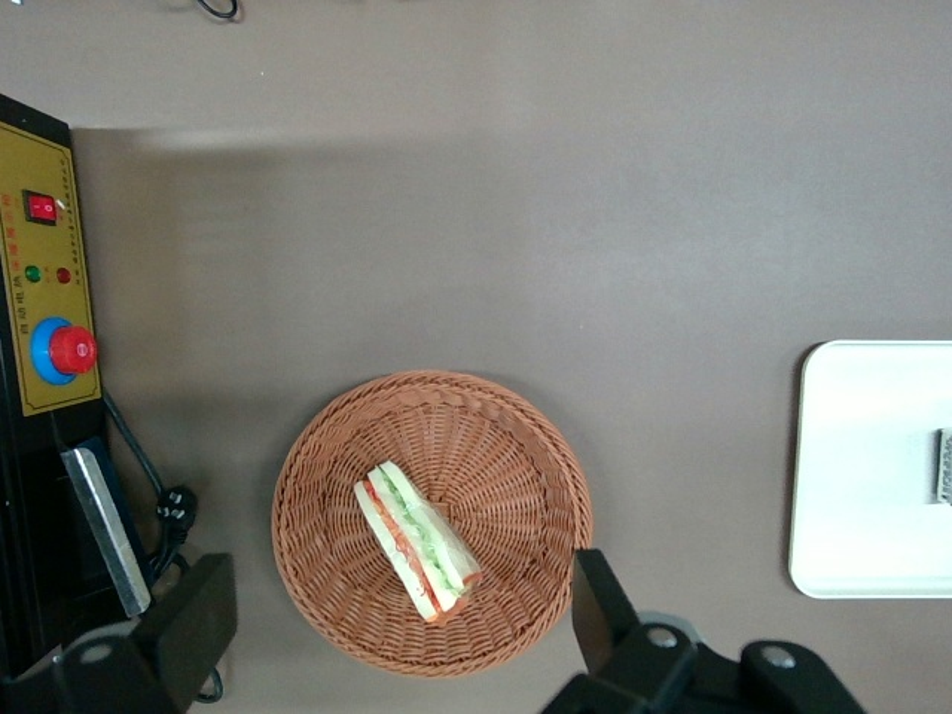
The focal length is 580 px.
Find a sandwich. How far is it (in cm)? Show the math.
Pixel: (417, 539)
Endpoints: (387, 555), (443, 518)
Size in the image = sqrt((443 - 387)^2 + (555 - 518)^2) = 67 px
Physical size: about 5.8 cm
Depth = focal length * physical size / size in the image = 580 * 5.8 / 67 = 50.2 cm
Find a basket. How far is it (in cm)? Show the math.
Pixel: (322, 573)
Endpoints: (379, 667), (480, 378)
Size in the image = sqrt((480 - 379)^2 + (667 - 378)^2) = 306 px
Physical size: about 29.5 cm
Depth = focal length * physical size / size in the image = 580 * 29.5 / 306 = 55.9 cm
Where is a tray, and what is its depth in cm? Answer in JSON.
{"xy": [863, 463], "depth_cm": 58.3}
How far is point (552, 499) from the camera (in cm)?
56.1
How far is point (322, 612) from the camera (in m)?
0.54
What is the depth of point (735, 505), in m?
0.59
